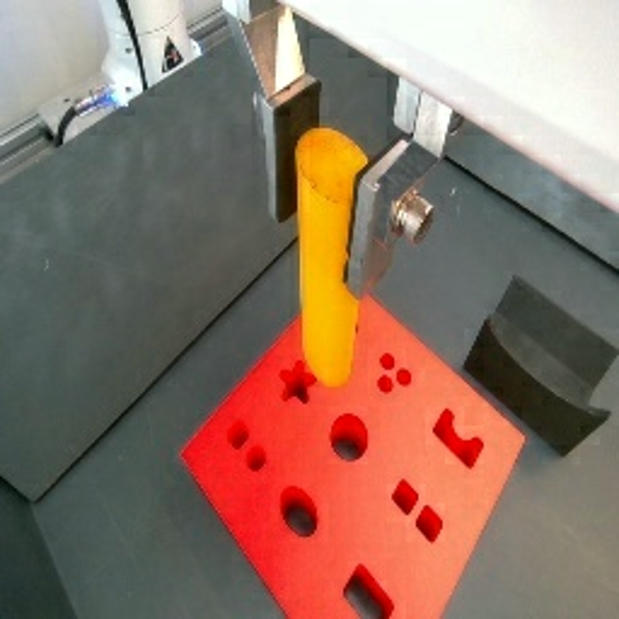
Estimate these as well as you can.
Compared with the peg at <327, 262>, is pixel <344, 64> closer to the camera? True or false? false
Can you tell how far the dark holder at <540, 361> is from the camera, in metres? 0.427 m
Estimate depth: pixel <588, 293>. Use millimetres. 477 mm
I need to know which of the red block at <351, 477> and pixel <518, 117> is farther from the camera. the red block at <351, 477>
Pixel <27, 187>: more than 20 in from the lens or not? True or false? false
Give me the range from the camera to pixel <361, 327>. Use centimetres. 40.8 cm
